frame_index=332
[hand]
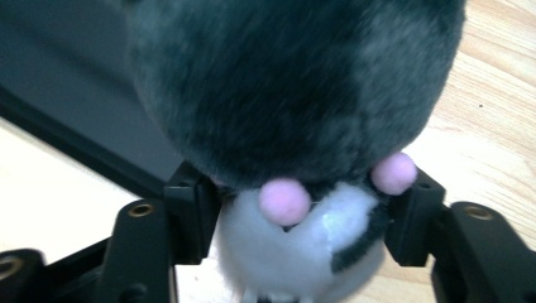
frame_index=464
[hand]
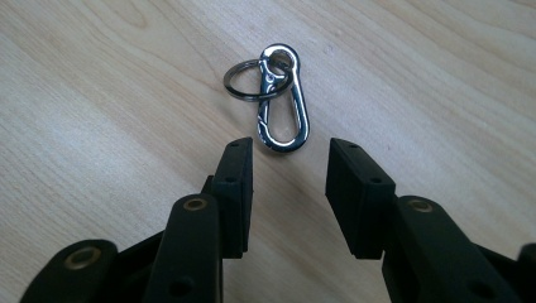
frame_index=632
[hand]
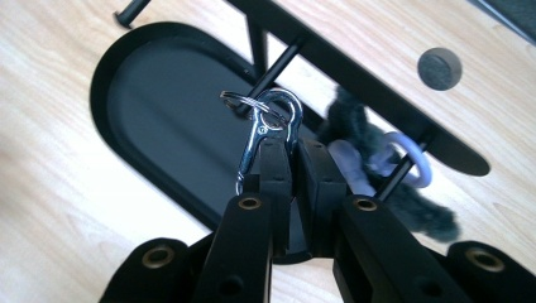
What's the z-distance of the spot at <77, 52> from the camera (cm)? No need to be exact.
31 cm
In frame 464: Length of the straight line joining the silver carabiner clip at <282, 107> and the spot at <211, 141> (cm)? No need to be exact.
4 cm
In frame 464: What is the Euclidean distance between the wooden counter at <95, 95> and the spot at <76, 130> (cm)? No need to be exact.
2 cm
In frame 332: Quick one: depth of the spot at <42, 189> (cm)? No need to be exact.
19 cm
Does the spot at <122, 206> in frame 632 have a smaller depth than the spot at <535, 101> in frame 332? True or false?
false
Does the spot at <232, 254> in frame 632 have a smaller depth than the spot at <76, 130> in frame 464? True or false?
true
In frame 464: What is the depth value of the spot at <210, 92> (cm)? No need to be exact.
13 cm
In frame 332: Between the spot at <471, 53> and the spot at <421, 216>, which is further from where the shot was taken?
the spot at <471, 53>
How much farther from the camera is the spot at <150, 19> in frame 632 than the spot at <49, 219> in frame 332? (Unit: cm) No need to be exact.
13 cm
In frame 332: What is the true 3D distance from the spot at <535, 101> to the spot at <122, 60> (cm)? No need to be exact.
29 cm
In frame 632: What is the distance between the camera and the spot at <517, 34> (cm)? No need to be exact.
31 cm
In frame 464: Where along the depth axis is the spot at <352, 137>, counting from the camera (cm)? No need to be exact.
13 cm
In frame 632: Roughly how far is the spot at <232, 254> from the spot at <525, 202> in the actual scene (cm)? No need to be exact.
37 cm
